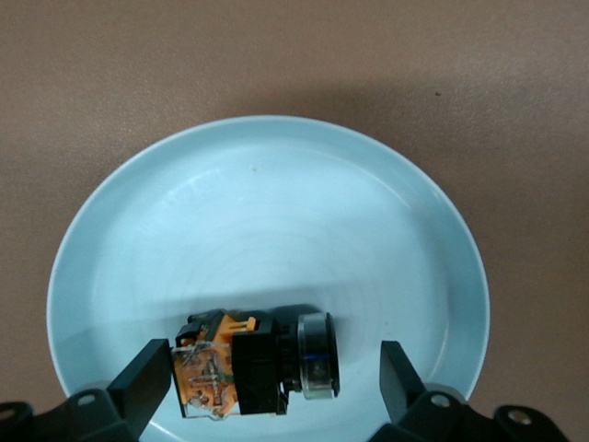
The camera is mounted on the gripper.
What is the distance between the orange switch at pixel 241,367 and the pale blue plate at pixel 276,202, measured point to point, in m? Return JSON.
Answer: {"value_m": 0.068}
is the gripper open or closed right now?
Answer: the gripper is open.
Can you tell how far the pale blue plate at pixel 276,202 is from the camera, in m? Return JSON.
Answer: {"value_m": 0.151}
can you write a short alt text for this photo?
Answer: a small black and orange electrical part sits on a light blue plate between two black gripper fingers.
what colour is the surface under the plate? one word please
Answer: brown
